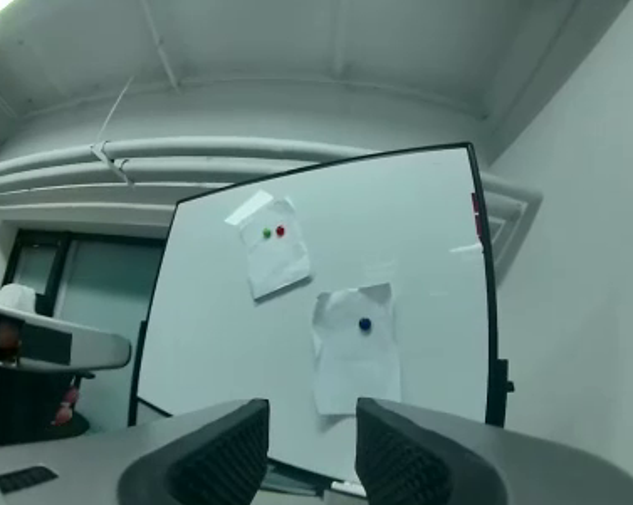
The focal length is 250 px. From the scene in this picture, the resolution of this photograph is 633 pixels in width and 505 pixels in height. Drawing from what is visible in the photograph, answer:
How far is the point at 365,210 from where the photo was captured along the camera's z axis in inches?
27.73

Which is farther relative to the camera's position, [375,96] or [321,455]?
[375,96]

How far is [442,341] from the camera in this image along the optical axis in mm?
506

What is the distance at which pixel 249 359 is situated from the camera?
26.56 inches

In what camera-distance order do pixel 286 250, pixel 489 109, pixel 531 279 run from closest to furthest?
pixel 286 250, pixel 531 279, pixel 489 109

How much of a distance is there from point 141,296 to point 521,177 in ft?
9.393

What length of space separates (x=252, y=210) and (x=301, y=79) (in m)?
1.791

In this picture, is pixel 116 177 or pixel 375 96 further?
pixel 375 96

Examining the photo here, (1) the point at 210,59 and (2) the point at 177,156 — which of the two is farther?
(1) the point at 210,59

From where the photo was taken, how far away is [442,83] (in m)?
1.891

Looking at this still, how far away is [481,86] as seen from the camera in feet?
5.957

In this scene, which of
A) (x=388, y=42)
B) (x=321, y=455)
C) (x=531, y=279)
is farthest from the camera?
(x=388, y=42)

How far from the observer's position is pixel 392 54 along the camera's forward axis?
1.747m

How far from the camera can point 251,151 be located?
3.979 ft

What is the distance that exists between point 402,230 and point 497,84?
2200 millimetres

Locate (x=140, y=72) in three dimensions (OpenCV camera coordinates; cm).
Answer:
(-165.8, -174.8, 187.3)

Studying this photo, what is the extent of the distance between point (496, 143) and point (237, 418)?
2.501 m

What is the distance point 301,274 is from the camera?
706 mm

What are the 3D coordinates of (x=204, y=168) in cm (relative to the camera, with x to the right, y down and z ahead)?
(-63.5, -48.4, 135.0)

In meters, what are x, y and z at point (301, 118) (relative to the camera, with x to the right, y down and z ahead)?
(-0.116, -1.059, 1.890)

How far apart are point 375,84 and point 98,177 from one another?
229.4 cm

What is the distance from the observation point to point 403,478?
6.4 cm

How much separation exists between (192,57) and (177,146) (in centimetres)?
135.5
